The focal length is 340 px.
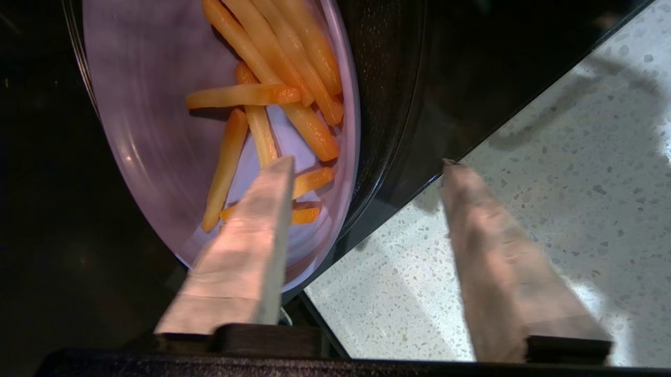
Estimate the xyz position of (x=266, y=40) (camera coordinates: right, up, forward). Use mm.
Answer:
(-33, 70, 160)

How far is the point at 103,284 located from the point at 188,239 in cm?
10.9

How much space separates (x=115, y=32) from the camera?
0.182m

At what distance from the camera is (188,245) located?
0.659 ft

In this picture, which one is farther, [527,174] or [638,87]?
[527,174]

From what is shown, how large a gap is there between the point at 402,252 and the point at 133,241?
0.213 m

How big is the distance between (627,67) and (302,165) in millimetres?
147

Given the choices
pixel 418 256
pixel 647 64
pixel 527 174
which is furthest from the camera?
pixel 418 256

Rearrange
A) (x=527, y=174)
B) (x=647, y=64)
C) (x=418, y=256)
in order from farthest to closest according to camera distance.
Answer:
(x=418, y=256), (x=527, y=174), (x=647, y=64)

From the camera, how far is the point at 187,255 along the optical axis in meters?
0.198

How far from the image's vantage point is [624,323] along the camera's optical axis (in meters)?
0.166

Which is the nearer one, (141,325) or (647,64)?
(647,64)

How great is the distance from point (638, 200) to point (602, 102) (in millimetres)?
47

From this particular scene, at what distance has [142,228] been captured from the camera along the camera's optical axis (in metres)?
0.276

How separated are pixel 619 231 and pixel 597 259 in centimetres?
1.8

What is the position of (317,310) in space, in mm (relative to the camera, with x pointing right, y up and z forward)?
(-17, -107, 296)

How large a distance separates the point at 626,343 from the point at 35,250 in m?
0.374

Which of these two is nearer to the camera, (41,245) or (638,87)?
(638,87)

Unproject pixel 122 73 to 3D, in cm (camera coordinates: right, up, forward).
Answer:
(-12.2, 6.6, 19.2)

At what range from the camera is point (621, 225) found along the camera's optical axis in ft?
0.508

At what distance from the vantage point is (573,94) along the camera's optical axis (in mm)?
150

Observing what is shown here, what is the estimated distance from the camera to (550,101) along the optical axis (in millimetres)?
156

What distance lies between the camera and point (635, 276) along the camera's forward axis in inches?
6.20
